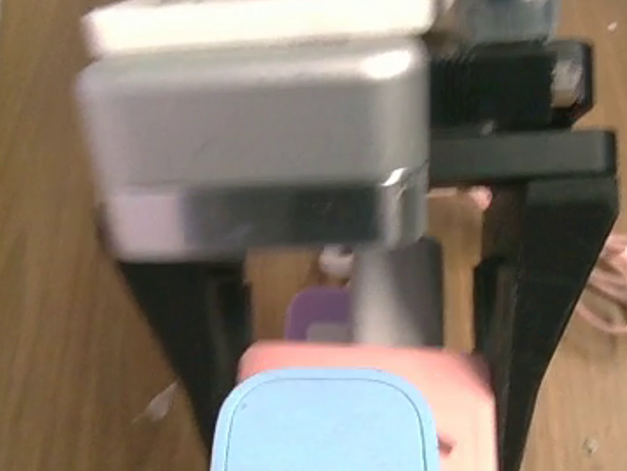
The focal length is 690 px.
Operator: please estimate depth for point (258, 452)
Give it in inches.
Robot: 3.3 inches.
Operator: how far away is point (536, 456) from the camera in this shot
Give it in inches.
Robot: 9.1 inches.
Operator: How far into the scene is point (354, 23), counting from the camera, in inches?
Robot: 3.2 inches.
Operator: Give the 3D distance separating point (258, 452) and point (354, 23). Give it in inches.
Robot: 2.1 inches.
